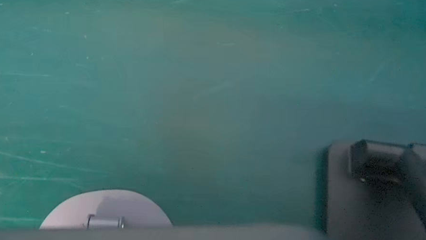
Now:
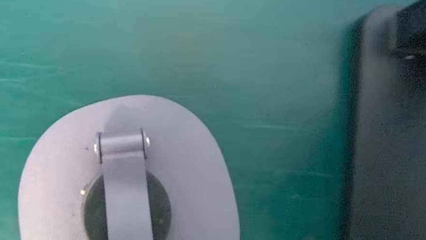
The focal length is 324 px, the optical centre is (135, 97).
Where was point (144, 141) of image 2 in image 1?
moved
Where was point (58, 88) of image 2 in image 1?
[103, 187]
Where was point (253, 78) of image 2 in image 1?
[247, 187]
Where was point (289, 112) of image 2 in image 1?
[275, 215]
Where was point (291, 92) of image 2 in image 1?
[276, 200]
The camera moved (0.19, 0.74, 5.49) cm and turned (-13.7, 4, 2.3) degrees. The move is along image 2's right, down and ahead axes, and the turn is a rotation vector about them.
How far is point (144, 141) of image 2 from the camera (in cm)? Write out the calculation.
In image 1: it moved, so can't triangulate
Depth ~ 11.9 cm
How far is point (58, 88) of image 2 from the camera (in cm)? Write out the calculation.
In image 1: (103, 187)
Lens distortion: small, but non-square pixels can throw off triangulation
Depth ~ 13.3 cm
